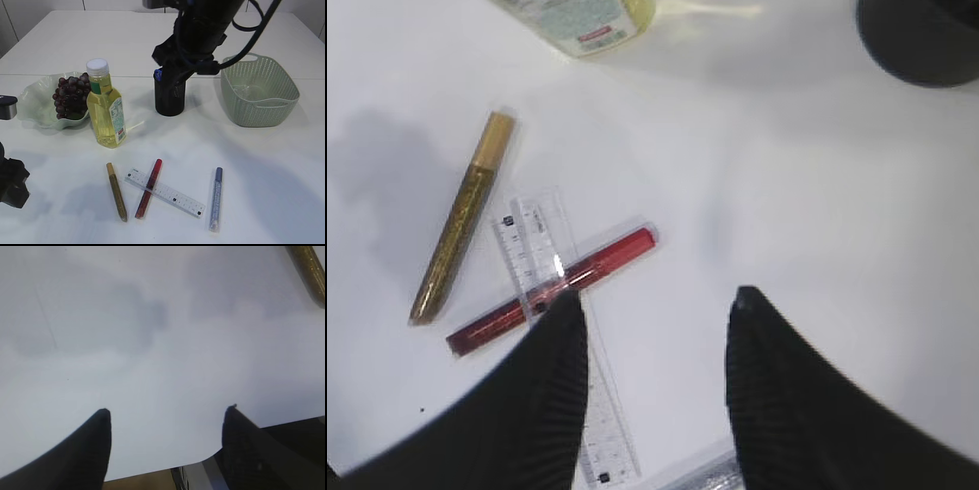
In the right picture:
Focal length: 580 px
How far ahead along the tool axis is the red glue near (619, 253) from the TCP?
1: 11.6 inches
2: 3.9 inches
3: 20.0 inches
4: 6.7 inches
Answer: 4
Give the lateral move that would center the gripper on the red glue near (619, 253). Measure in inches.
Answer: Left 0.6 inches.
